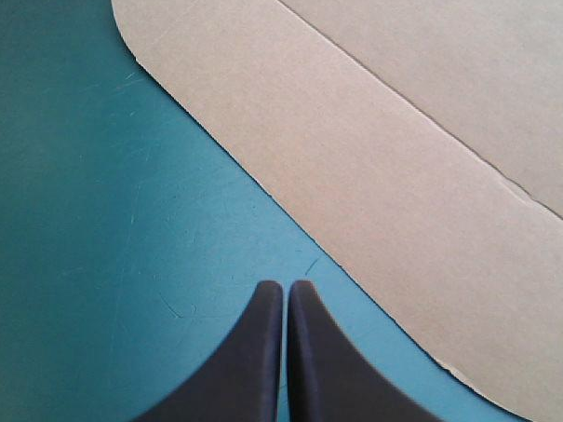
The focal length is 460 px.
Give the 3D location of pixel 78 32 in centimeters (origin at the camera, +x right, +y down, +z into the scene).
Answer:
(-14.6, -12.8, 32.7)

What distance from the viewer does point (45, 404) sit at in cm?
23.8

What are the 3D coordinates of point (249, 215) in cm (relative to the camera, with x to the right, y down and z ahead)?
(-1.9, 0.3, 27.4)

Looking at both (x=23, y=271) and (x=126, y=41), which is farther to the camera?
(x=126, y=41)

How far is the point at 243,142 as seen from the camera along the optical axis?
0.29 meters

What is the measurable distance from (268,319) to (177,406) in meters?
0.03

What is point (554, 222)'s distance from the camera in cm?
27.0

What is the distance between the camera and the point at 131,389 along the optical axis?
240 millimetres

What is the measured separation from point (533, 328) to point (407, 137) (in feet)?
0.42

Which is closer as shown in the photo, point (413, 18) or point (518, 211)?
point (518, 211)

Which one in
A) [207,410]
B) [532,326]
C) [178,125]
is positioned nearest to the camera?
[207,410]

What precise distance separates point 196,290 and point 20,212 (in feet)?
0.39

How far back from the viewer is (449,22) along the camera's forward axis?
0.33 meters

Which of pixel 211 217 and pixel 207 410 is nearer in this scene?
pixel 207 410

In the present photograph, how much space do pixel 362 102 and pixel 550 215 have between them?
13.1 centimetres

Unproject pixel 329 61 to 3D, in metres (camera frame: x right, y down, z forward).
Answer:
(0.034, -0.104, 0.318)

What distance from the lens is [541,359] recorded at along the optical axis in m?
0.24

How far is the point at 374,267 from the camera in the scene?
26.2 centimetres

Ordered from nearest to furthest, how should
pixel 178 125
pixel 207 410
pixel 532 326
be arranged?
pixel 207 410 → pixel 532 326 → pixel 178 125

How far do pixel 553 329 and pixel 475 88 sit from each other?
15.6cm

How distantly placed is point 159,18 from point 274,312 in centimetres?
29.8

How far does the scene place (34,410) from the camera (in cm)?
23.7

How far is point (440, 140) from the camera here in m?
0.29
